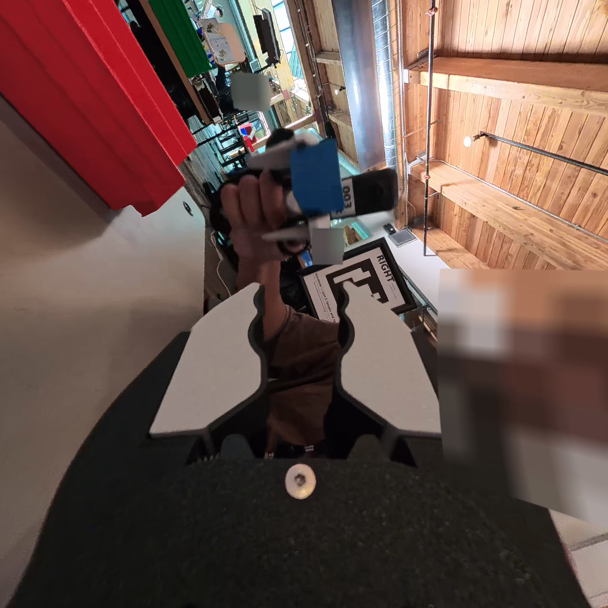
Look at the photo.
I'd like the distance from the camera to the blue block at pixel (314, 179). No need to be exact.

About 16 centimeters

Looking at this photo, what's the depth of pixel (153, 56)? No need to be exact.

About 126 centimeters

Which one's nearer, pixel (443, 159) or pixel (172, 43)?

Pixel (172, 43)

